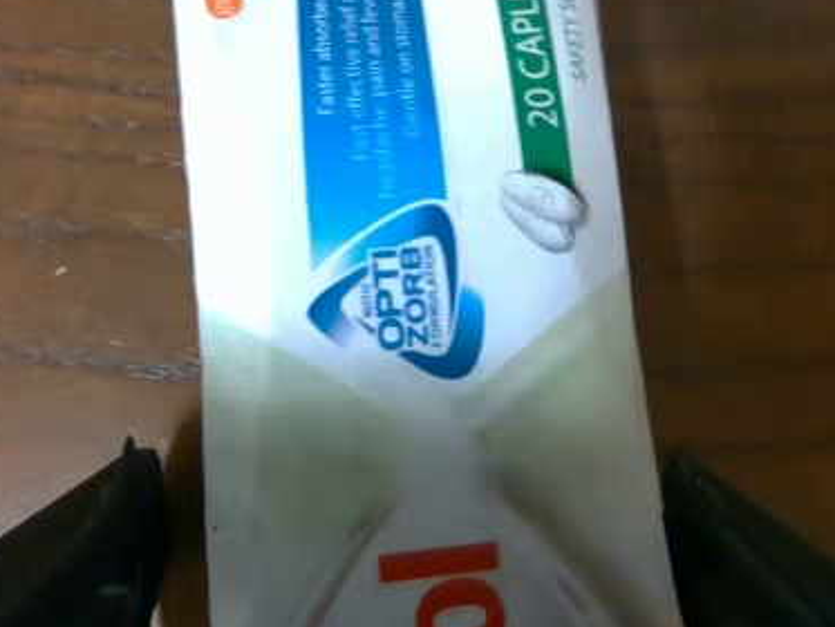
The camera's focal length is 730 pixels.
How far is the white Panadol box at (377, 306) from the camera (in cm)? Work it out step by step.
True size ~ 4.8 cm
Edge pixels: (202, 317), (628, 291)
Apparent size = sqrt((628 - 202)**2 + (317 - 291)**2) = 427 px
Distance = focal length * true size / apparent size = 730 * 4.8 / 427 = 8.2 cm
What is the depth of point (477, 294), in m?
0.080
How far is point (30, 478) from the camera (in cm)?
10.0
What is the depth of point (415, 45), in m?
0.086
